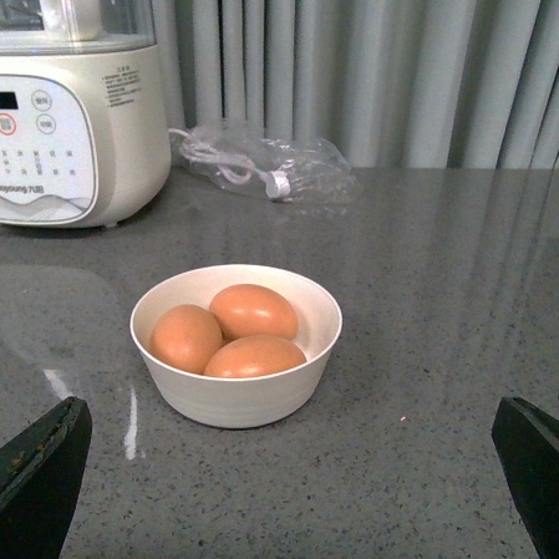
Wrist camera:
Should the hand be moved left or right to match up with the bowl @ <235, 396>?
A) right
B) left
B) left
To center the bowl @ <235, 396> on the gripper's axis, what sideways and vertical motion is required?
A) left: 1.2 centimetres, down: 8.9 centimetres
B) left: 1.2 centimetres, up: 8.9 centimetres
A) left: 1.2 centimetres, down: 8.9 centimetres
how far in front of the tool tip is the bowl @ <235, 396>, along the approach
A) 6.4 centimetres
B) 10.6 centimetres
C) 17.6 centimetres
B) 10.6 centimetres
